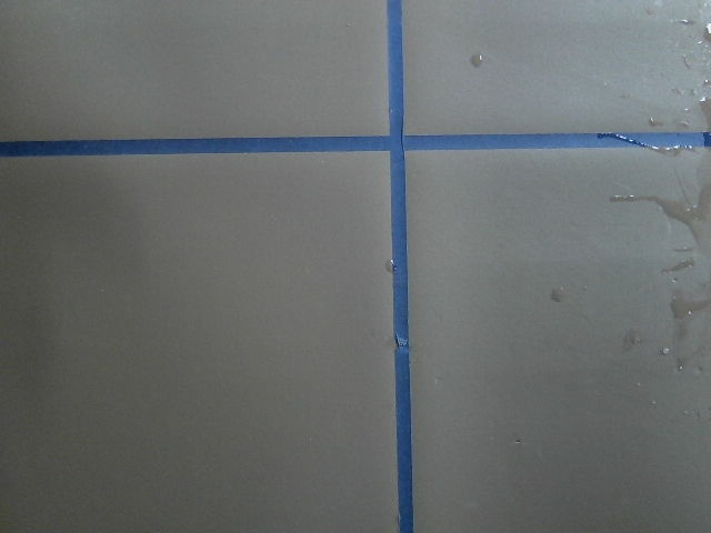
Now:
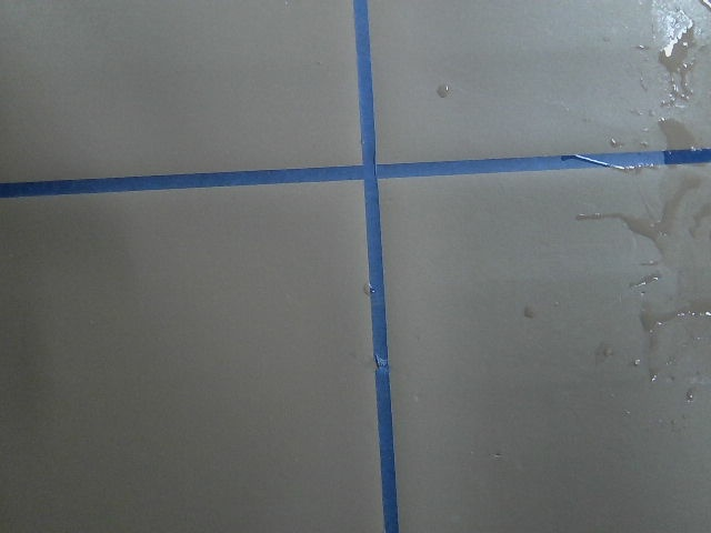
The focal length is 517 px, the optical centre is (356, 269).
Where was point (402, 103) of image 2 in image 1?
[433, 72]
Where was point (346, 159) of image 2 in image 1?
[372, 128]
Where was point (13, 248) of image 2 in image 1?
[21, 210]
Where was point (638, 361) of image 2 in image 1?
[666, 350]
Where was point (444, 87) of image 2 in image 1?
[478, 56]
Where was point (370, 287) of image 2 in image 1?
[393, 263]
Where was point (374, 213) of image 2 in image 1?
[400, 187]
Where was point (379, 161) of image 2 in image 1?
[407, 132]
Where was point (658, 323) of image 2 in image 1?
[688, 312]
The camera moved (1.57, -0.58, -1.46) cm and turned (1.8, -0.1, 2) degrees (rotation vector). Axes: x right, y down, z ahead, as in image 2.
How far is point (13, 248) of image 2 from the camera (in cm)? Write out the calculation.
Match in image 1: (21, 210)
Lens distortion: small
Corrected for the turn = (21, 210) rotated by (-1.8, 0.1, -2) degrees = (22, 238)
Disparity in y = 238 - 248 = -10 px
Pixels from centre = 238 - 269 = -31 px
Depth = (focal length · move down - pixels from centre · move ahead) / disparity = (517 · (-0.58) - (-31) · (-1.46)) / (-10) = (-299.86 - 45.26) / (-10) = -345.12 / (-10) = 34.5 cm
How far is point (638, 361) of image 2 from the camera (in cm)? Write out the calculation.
Match in image 1: (666, 350)
Lens distortion: small
Corrected for the turn = (666, 350) rotated by (-1.8, 0.1, -2) degrees = (672, 356)
Disparity in x = 672 - 638 = 34 px
Pixels from centre = 672 - 356 = 316 px
Depth = (focal length · move right - pixels from centre · move ahead) / disparity = (517 · 1.57 - 316 · (-1.46)) / 34 = (811.69 - (-461.36)) / 34 = 1273.05 / 34 = 37.4 cm
